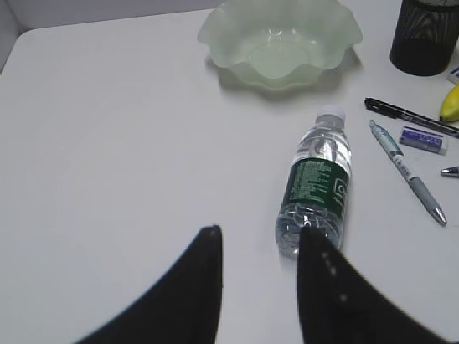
gripper advance to level with the eraser at <429, 141> ... 0.330 meters.
gripper advance to level with the bottle ... 0.237 meters.
the eraser at <429, 141> lateral offset ... 0.194 meters to the right.
the bottle side-to-side offset ... 0.059 meters to the right.
